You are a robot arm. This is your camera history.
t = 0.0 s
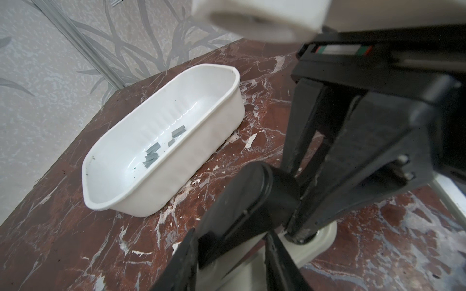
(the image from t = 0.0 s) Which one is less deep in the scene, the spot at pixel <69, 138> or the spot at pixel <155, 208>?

The spot at pixel <155, 208>

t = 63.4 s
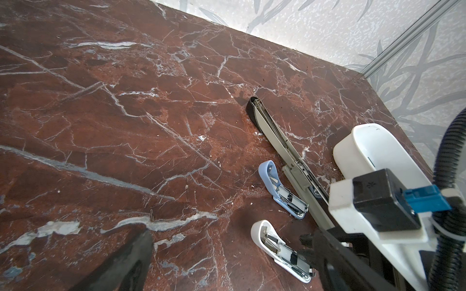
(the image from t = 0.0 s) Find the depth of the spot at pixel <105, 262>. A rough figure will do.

Approximately 20 centimetres

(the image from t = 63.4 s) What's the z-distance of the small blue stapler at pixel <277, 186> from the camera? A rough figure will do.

Approximately 26 centimetres

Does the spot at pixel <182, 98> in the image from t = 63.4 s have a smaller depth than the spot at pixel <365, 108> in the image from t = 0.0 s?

No

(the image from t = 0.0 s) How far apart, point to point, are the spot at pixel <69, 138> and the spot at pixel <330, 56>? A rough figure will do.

Approximately 72 centimetres

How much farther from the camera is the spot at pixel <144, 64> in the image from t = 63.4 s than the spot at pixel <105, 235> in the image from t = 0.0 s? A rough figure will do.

7 centimetres

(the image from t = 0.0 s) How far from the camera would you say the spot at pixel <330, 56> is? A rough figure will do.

Approximately 9 centimetres

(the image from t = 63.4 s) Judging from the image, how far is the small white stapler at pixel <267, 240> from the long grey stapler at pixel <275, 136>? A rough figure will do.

Approximately 16 centimetres

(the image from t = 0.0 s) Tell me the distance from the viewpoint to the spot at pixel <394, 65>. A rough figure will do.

Approximately 7 centimetres

